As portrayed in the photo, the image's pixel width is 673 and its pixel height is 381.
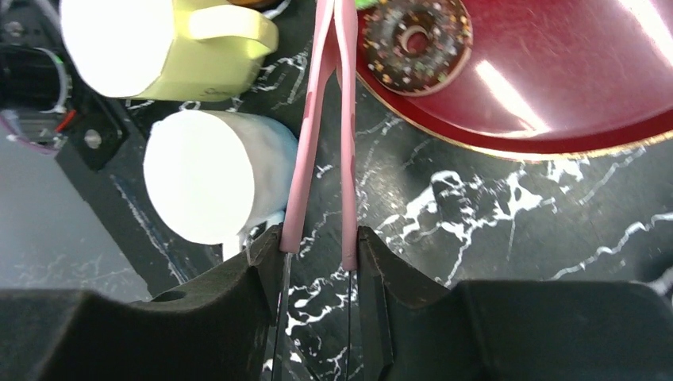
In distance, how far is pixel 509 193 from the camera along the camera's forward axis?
0.242 meters

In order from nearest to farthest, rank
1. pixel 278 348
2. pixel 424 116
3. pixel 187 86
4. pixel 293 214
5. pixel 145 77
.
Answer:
pixel 293 214 < pixel 145 77 < pixel 187 86 < pixel 424 116 < pixel 278 348

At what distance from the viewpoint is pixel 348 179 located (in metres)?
0.136

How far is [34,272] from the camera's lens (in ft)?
1.510

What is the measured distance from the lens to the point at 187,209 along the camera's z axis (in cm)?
23.1

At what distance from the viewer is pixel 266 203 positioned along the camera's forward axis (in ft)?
0.749

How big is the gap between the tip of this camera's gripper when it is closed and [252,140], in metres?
0.097

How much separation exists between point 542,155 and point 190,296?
0.212m

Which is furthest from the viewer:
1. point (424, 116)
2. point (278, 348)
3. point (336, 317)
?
point (278, 348)

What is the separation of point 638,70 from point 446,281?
18.3 centimetres

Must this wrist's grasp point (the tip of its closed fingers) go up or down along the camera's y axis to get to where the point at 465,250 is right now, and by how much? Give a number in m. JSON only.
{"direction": "down", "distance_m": 0.025}

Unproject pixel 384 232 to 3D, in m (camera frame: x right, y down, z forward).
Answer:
(0.038, 0.032, 0.279)

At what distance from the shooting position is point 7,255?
474mm

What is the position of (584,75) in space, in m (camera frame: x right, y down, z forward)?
(0.154, -0.074, 0.212)

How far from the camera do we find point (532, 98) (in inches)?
8.81

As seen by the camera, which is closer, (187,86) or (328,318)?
(187,86)

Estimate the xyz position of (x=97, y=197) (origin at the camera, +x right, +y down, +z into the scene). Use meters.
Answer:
(-0.272, 0.004, 0.386)

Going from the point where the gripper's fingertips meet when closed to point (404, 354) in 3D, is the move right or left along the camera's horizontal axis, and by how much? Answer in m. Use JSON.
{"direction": "right", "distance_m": 0.019}

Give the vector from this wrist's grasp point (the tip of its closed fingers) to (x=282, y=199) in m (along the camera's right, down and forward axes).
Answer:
(-0.032, -0.014, 0.103)

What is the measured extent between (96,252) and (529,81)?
474mm

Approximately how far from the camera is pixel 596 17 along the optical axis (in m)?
0.205

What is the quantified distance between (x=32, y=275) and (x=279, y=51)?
47.1 cm

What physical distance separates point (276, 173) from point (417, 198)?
0.108m

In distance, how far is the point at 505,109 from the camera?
23.0cm

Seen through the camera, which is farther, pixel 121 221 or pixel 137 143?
pixel 121 221

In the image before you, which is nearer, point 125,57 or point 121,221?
point 125,57

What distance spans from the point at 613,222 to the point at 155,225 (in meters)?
0.403
